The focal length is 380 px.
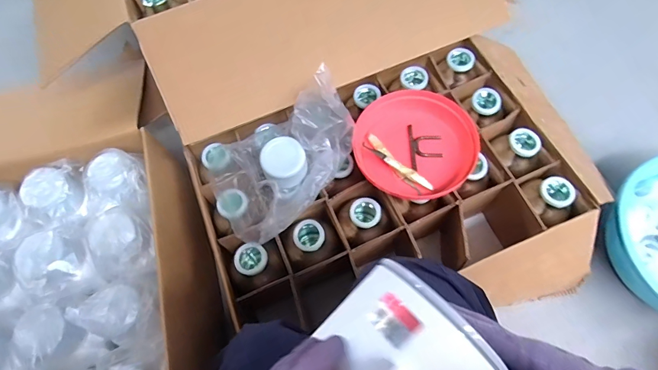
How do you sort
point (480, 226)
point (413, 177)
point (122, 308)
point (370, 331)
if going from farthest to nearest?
1. point (480, 226)
2. point (413, 177)
3. point (122, 308)
4. point (370, 331)

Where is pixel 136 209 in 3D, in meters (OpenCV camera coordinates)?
(-0.361, 0.046, 0.719)

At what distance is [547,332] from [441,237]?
28.3cm

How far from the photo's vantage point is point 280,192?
2.388ft

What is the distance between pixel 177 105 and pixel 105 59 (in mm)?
364

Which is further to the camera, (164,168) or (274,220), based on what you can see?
(164,168)

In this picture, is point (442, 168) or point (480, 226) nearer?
point (442, 168)

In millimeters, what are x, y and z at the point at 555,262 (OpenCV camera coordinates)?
(427, 146, 725)

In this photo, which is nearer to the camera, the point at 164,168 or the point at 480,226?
the point at 164,168

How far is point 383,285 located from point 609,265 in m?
0.796

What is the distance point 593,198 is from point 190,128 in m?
0.759

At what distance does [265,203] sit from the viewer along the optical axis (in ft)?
2.414

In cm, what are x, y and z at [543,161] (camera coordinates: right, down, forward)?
(44.9, -5.0, 80.4)

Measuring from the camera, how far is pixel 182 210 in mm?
780

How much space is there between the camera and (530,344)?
28.7cm

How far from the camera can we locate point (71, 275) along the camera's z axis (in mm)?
671

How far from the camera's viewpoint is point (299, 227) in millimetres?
708

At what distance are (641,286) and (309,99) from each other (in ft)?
2.392

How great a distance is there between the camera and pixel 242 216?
717mm

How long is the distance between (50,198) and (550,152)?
3.183ft

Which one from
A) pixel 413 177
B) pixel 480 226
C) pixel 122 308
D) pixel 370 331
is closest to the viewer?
pixel 370 331

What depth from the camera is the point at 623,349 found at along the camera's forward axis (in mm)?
785

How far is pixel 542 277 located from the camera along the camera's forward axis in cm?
74.8
